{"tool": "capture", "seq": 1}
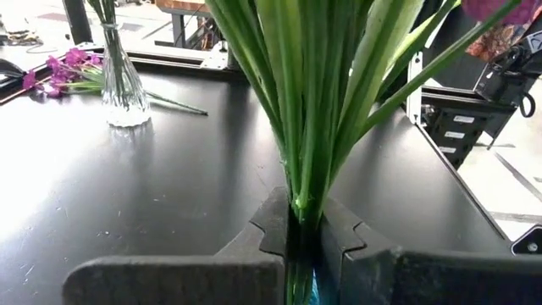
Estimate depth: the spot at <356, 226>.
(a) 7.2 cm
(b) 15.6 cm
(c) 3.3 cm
a
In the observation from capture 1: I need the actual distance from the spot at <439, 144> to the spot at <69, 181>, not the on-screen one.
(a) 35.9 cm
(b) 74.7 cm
b
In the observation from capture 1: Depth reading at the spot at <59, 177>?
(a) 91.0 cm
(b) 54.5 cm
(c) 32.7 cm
c
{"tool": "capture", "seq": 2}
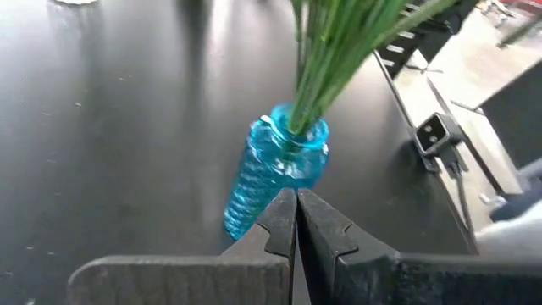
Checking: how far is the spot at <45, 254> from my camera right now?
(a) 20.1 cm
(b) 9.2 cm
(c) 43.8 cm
a
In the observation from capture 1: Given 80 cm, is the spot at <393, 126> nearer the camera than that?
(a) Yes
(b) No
a
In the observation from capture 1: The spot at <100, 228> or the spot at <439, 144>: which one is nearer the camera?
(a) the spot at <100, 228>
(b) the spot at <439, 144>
a
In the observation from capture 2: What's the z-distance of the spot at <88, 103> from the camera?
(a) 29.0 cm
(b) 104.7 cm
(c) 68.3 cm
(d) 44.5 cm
a
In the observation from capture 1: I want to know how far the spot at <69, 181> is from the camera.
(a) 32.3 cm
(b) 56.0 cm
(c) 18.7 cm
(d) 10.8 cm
a
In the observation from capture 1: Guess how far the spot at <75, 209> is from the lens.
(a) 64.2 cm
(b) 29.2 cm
b
